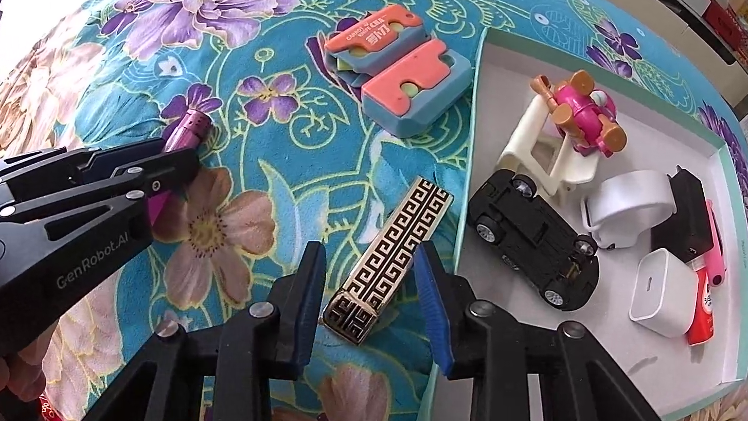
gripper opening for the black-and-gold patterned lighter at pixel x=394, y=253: 1.9 centimeters
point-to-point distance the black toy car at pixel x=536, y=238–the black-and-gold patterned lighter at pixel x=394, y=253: 6.2 centimeters
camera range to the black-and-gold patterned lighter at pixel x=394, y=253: 12.9 centimeters
